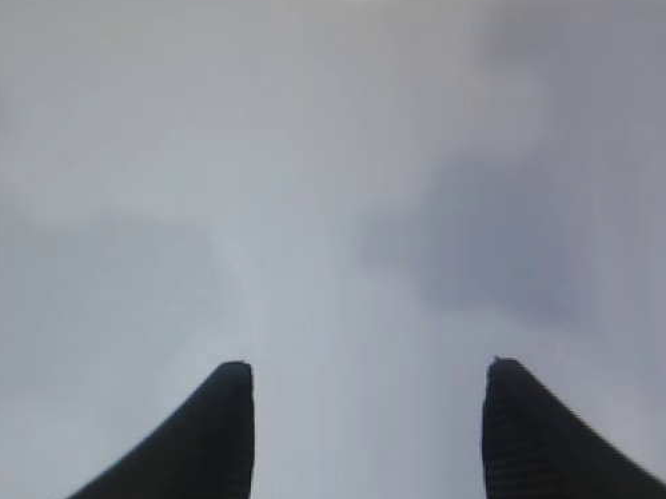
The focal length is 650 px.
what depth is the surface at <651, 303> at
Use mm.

276 millimeters

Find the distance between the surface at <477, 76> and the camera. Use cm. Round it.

29 centimeters

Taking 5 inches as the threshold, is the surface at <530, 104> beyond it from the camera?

Yes

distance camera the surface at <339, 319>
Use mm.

275 millimeters

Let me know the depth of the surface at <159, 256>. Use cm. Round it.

28 centimeters

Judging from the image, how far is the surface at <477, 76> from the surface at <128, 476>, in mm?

251 millimeters

